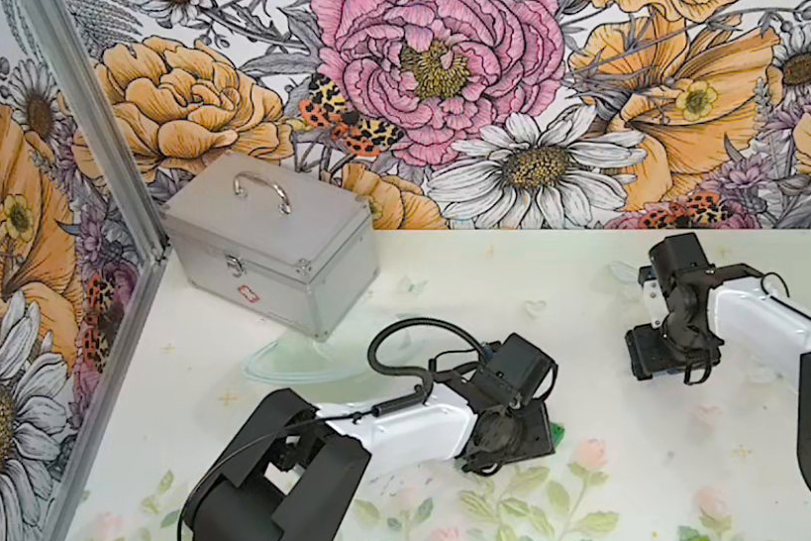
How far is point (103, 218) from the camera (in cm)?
113.0
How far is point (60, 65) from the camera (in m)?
0.99
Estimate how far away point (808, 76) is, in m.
1.06
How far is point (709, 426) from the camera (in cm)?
101.5
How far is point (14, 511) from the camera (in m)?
0.91
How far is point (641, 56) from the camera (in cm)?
102.8
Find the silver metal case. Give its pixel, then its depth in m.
(289, 242), 1.032 m
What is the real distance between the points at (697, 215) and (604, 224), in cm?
15.5
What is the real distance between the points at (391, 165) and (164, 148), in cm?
34.3
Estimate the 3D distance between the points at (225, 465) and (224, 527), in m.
0.04
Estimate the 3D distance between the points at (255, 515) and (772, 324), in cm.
47.3
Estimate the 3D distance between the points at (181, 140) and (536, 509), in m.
0.75
